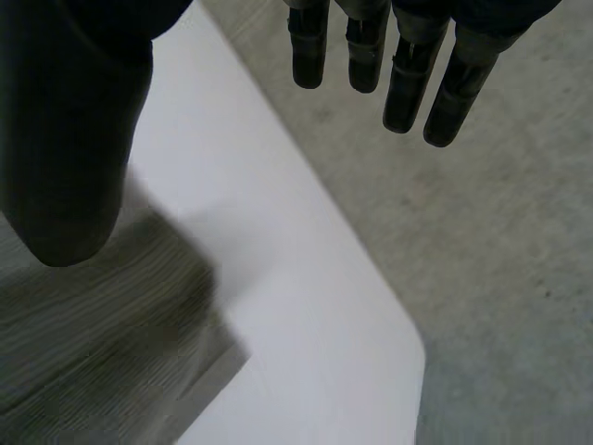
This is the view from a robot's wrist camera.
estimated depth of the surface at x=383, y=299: 599 mm
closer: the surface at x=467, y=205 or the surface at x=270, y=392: The surface at x=270, y=392
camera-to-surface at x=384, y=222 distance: 628 mm
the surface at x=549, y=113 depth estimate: 496 mm
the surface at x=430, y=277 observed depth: 621 mm
